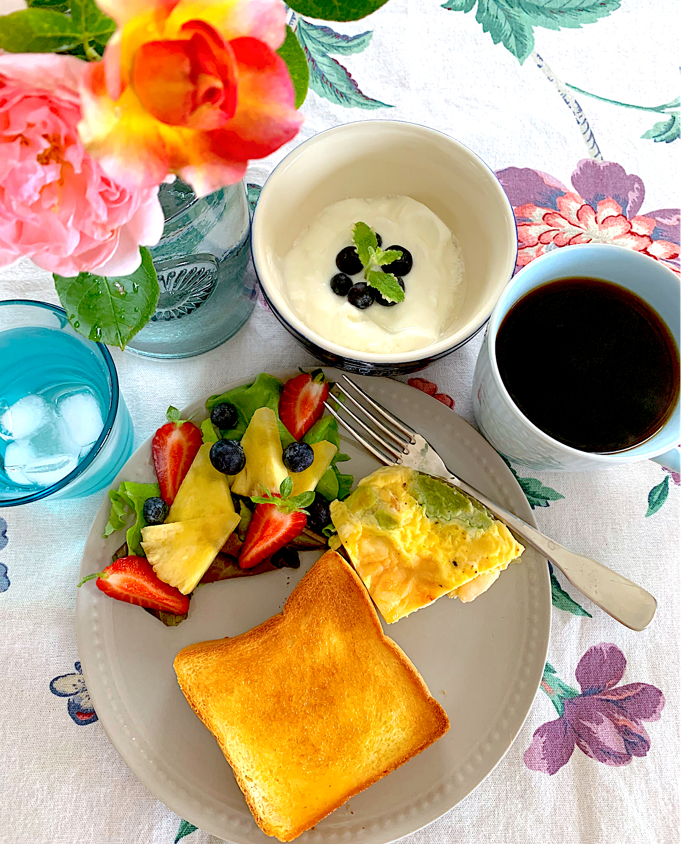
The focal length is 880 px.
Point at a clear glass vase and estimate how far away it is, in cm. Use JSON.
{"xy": [199, 271], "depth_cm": 37.3}
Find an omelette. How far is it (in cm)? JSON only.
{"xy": [420, 540], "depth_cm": 42.5}
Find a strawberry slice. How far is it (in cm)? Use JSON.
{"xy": [139, 586], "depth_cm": 41.0}
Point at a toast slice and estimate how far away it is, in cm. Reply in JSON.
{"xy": [310, 701], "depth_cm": 41.3}
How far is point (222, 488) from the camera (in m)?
0.42
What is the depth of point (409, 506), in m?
0.42
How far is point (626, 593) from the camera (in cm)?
41.5
